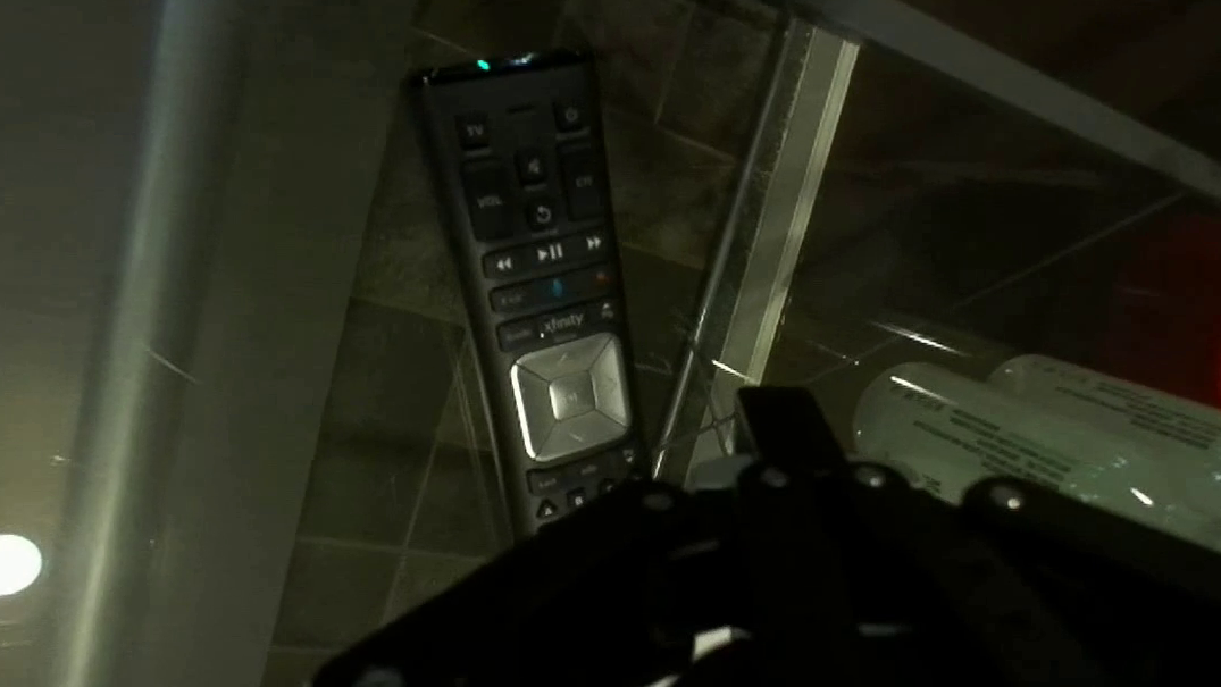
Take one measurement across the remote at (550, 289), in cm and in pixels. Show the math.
Physical span ≈ 4.4 cm
Opposite edges: (464, 304), (620, 278)
Span in the image = sqrt((620 - 464)^2 + (304 - 278)^2) = 158 px
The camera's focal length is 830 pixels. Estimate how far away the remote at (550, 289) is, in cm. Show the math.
Distance = focal length * physical span / span in the image = 830 * 4.4 / 158 = 23.1 cm
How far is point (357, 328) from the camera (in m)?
0.246
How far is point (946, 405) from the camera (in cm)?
28.8
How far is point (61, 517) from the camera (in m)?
0.229
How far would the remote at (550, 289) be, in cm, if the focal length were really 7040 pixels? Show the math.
Distance = focal length * physical span / span in the image = 7040 * 4.4 / 158 = 196.1 cm
